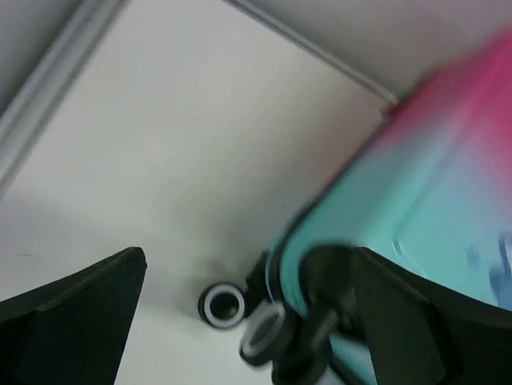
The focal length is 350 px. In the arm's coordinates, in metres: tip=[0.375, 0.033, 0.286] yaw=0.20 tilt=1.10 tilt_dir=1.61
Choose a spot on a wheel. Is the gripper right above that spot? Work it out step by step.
Wheel: at (221, 305)
Where the gripper would land: (181, 271)
Gap right in the picture ≈ 0.042 m
Gap up in the picture ≈ -0.037 m
Picture right, in the arm's axes = (cos(yaw), sin(yaw)) = (cos(0.20), sin(0.20)) = (0.980, 0.199)
Picture up, in the arm's axes = (-sin(yaw), cos(yaw)) = (-0.199, 0.980)
Move = gap right * picture right + gap up * picture up = 0.042 * (0.980, 0.199) + (-0.037) * (-0.199, 0.980) = (0.049, -0.028) m
Target = tip + move = (0.375, 0.033) + (0.049, -0.028) = (0.424, 0.005) m
Distance to move = sqrt(0.049^2 + (-0.028)^2) = 0.056 m
Lined up (within 0.02 m)? 0.056 >= 0.02, so no
